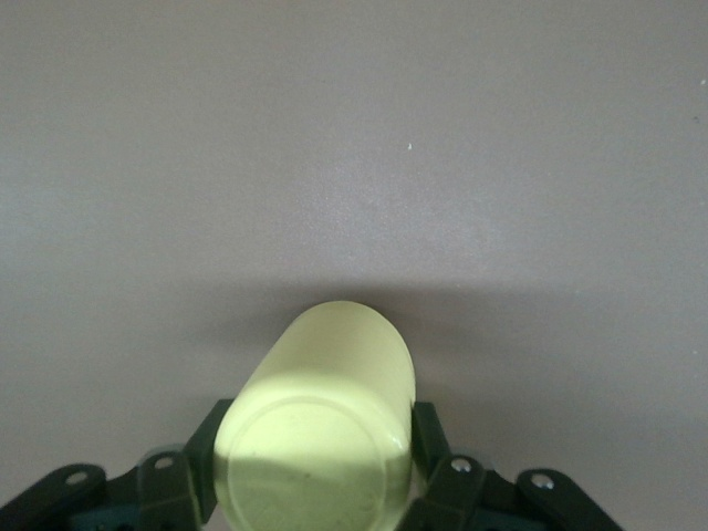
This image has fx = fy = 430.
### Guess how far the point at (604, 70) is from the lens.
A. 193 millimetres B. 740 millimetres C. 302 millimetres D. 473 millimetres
A

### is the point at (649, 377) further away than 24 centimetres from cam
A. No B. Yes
A

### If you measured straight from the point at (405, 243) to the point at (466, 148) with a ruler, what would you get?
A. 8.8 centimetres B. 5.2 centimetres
B

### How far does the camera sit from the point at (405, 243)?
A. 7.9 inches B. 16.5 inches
A

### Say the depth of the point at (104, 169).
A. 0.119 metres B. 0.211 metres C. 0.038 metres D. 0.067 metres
B

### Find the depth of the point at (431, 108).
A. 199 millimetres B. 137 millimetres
A

